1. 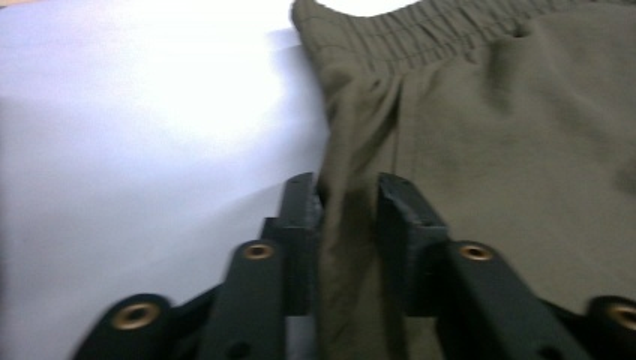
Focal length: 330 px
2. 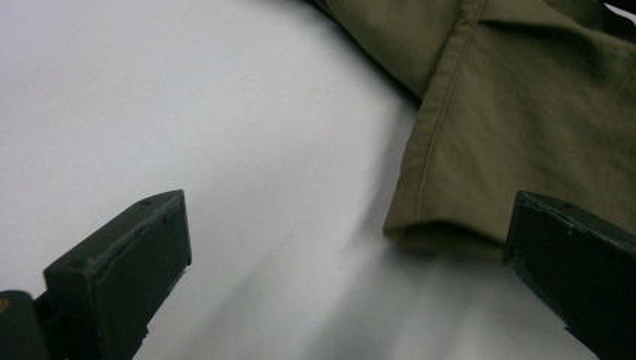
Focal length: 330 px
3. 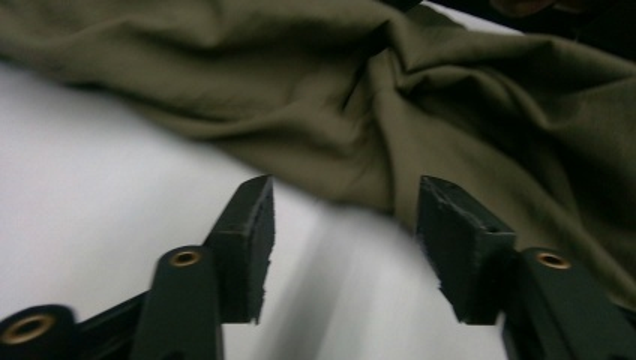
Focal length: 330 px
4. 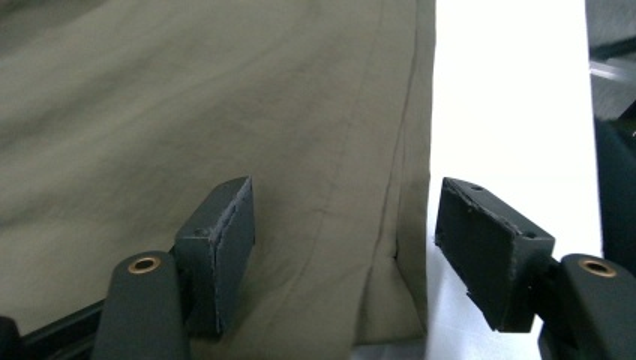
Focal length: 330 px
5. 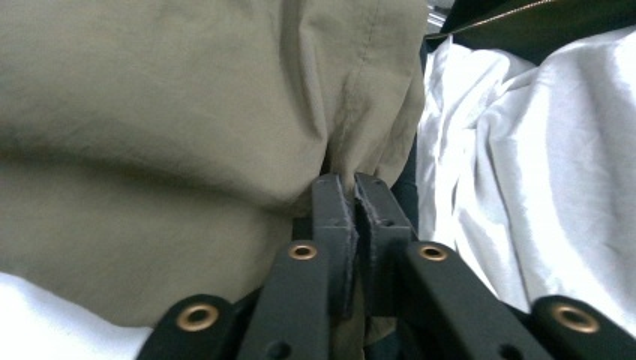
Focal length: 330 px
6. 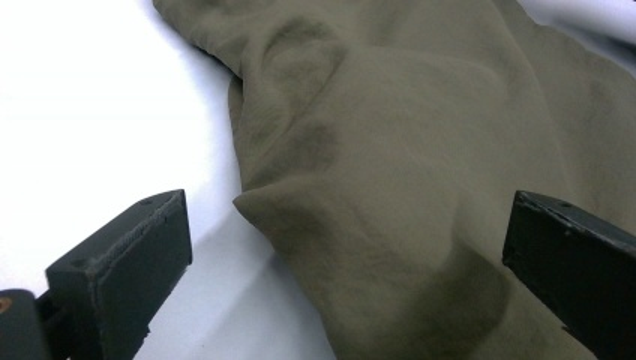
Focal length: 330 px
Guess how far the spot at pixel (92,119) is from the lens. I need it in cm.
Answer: About 16.5 cm.
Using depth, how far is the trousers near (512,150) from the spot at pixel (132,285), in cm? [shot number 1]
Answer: About 12.9 cm.
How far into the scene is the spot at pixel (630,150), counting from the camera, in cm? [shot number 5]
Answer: About 13.3 cm.
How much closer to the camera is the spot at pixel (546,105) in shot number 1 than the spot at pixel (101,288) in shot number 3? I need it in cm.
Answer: 2.1 cm.
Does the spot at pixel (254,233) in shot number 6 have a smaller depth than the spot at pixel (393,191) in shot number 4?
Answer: No.
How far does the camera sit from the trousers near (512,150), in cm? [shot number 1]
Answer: About 10.5 cm.
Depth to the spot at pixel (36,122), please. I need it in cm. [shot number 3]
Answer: About 17.3 cm.
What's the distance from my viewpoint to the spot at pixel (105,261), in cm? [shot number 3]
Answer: About 13.6 cm.
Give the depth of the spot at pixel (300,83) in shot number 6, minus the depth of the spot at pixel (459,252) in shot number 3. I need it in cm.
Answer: 6.4 cm.
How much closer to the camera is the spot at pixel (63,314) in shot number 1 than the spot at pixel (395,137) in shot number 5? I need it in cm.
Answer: 4.5 cm.
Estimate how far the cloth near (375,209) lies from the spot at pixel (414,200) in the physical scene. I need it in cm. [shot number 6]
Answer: About 1.4 cm.
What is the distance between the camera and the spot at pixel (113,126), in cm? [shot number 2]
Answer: About 15.4 cm.
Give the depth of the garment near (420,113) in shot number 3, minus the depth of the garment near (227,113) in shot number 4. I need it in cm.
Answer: 7.4 cm.
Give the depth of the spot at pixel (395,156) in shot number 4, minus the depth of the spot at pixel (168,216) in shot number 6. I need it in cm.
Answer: 3.4 cm.
